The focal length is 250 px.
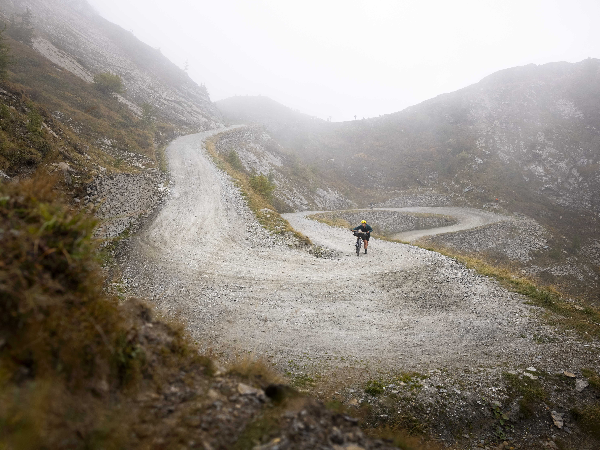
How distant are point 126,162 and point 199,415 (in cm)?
2117

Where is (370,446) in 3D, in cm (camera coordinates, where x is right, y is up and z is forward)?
(76, -243, 280)

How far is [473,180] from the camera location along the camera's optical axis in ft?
171

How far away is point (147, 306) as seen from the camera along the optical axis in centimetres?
375

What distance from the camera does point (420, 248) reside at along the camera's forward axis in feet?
55.7

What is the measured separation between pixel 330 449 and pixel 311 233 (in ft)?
60.5

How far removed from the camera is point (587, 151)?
48.3 meters

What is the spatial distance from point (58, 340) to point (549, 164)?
70.0 m

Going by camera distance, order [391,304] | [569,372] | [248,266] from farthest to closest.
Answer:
[248,266]
[391,304]
[569,372]

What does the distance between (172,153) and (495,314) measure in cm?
3159

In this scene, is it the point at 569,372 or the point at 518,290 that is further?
the point at 518,290

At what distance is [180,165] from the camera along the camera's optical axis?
83.8ft

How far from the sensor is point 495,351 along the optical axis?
670cm

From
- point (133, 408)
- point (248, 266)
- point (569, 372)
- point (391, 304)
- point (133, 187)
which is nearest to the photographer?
point (133, 408)

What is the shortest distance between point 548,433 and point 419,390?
233 cm

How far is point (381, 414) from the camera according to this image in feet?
16.4

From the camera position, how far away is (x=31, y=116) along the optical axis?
402 inches

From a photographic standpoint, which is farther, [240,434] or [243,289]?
[243,289]

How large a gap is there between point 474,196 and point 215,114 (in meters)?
63.6

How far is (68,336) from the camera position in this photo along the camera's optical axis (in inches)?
92.9

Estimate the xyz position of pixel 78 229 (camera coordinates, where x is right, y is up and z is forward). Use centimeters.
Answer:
(-273, -5, 307)

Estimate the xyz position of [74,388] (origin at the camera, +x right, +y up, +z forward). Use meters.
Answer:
(-1.96, -1.42, 2.17)
